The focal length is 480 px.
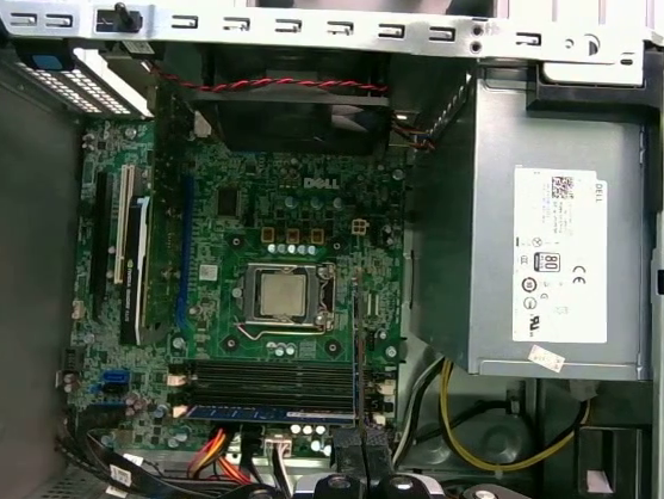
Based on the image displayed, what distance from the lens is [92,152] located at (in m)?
0.353

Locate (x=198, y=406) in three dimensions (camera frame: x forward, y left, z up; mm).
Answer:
(330, 94, -110)

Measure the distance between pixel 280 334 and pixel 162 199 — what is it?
0.419 feet

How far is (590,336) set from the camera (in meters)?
0.210

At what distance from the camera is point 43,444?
0.321 meters

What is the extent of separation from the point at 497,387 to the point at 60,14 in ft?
1.162

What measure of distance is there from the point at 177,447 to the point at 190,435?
0.013 metres

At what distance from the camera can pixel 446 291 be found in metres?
0.255

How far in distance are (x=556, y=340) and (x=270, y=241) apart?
0.671ft

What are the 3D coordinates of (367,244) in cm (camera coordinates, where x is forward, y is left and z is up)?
(35.3, -2.7, 0.4)

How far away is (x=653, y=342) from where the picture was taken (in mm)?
205

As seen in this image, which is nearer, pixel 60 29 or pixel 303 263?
pixel 60 29

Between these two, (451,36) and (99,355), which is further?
(99,355)

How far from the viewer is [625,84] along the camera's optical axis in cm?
20.4

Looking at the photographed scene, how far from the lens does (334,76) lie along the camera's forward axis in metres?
0.215

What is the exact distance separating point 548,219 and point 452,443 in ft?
0.588

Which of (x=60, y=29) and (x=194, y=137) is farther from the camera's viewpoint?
(x=194, y=137)

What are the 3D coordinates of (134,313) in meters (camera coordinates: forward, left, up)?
(0.277, 0.117, -0.038)

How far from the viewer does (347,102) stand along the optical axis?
0.213 meters

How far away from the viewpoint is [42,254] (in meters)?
0.313

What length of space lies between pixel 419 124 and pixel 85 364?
0.964ft

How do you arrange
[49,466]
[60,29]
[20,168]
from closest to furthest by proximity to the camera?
[60,29], [20,168], [49,466]

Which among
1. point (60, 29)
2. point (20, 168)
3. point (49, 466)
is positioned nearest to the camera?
point (60, 29)
